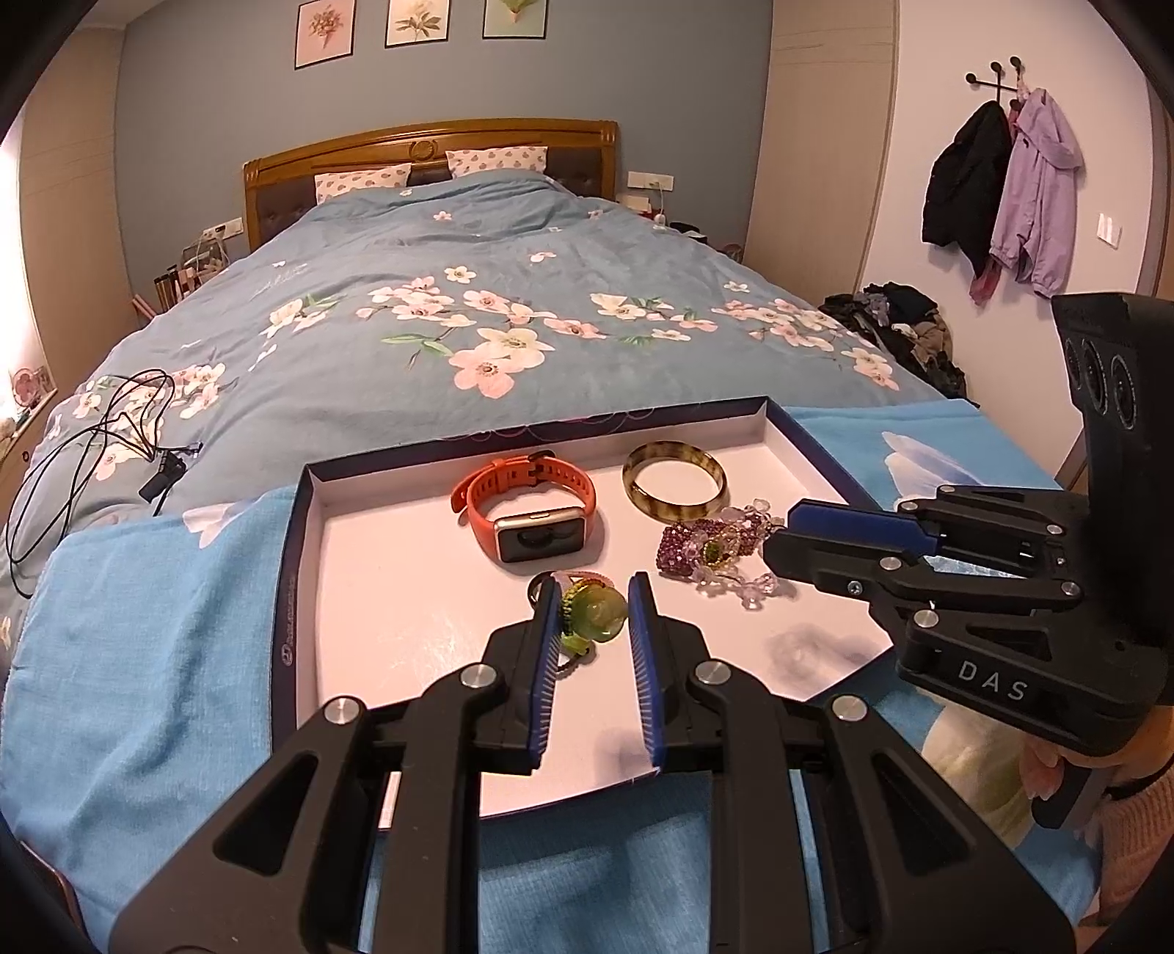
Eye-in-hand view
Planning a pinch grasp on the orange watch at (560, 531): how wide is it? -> Best guess: 0.067 m.
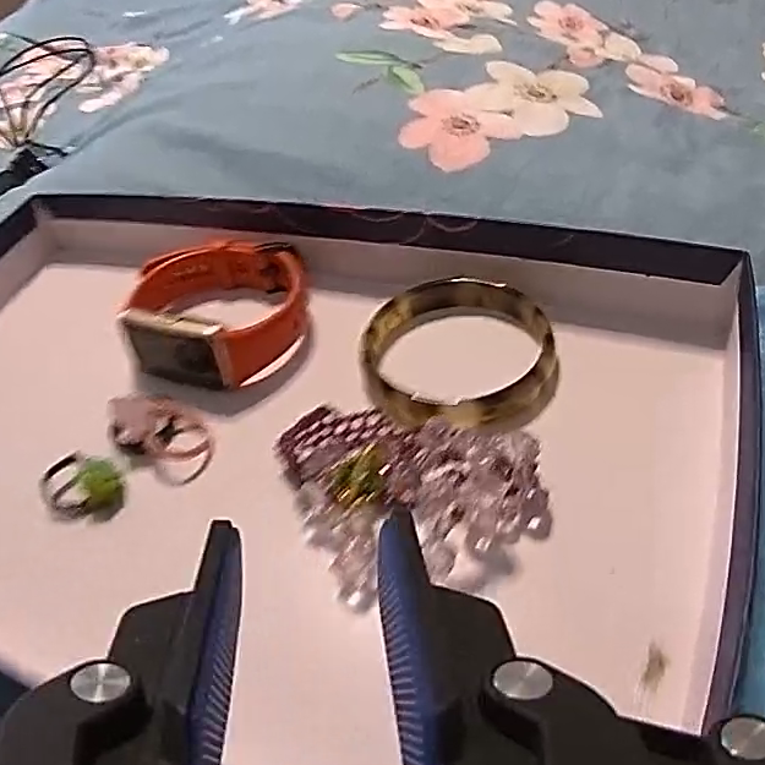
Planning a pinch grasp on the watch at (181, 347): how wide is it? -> Best guess: 0.064 m.
